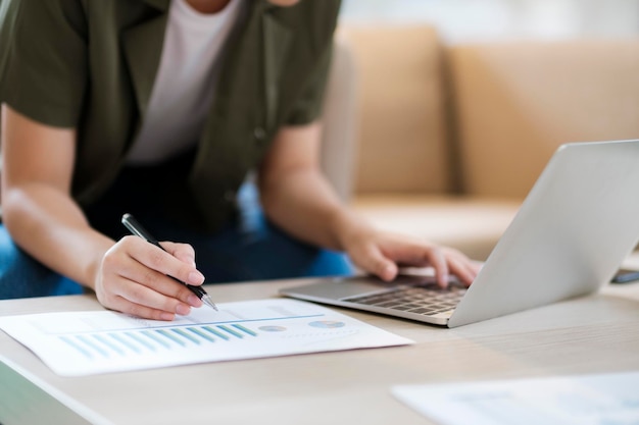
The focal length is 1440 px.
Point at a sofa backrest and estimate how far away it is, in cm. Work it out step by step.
Pixel: (400, 110)
Edges: (392, 27), (408, 192)
Apparent span = √((408 − 392)² + (192 − 27)²) = 166 px
True span ≈ 41.1 cm
Depth = focal length × true span / apparent span = 1440 × 41.1 / 166 = 356.5 cm
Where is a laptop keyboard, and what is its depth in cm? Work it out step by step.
Pixel: (414, 299)
Edges: (342, 300), (462, 296)
Apparent span = √((462 − 342)² + (300 − 296)²) = 120 px
True span ≈ 14.7 cm
Depth = focal length × true span / apparent span = 1440 × 14.7 / 120 = 176.4 cm
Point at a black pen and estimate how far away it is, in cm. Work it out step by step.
Pixel: (153, 241)
Edges: (124, 215), (216, 310)
Apparent span = √((216 − 124)² + (310 − 215)²) = 132 px
True span ≈ 15.6 cm
Depth = focal length × true span / apparent span = 1440 × 15.6 / 132 = 170.2 cm
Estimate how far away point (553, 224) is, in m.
1.640
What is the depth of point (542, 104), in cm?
339.8
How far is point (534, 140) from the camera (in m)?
3.403
